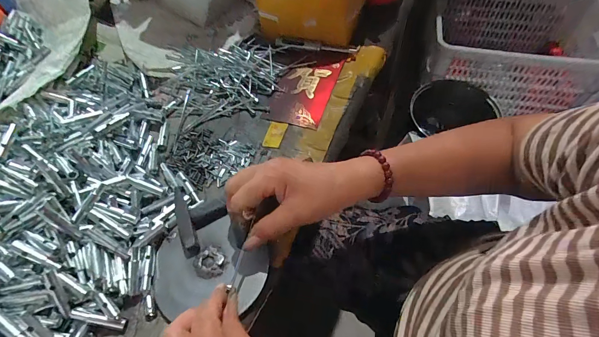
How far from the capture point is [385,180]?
1.058ft

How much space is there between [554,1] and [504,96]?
0.523 m

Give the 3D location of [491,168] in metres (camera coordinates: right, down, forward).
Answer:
(0.214, 0.000, 0.357)

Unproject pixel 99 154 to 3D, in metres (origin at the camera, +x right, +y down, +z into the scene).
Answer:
(-0.265, -0.019, 0.422)

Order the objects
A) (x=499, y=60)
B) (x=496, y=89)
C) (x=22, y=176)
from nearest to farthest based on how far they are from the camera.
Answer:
(x=22, y=176), (x=499, y=60), (x=496, y=89)

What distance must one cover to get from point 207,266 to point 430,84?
101.4cm

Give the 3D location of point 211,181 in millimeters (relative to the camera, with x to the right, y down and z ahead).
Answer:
(-114, 17, 412)

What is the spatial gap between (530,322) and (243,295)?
24.3cm

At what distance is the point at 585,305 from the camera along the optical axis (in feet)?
0.678

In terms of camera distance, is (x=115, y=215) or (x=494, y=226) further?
(x=494, y=226)

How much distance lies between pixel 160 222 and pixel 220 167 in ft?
0.323

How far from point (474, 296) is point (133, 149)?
17.39 inches

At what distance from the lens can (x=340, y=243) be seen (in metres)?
0.444

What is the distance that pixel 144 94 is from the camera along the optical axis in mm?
508

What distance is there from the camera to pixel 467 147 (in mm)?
345

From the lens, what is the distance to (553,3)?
1.274 metres

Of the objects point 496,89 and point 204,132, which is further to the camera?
point 496,89

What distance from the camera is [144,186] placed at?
1.285 feet

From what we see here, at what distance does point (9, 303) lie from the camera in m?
0.304

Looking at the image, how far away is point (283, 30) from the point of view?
557mm

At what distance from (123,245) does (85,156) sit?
128mm

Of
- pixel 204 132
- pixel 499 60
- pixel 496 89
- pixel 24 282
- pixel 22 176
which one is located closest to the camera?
pixel 24 282

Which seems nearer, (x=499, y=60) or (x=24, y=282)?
(x=24, y=282)
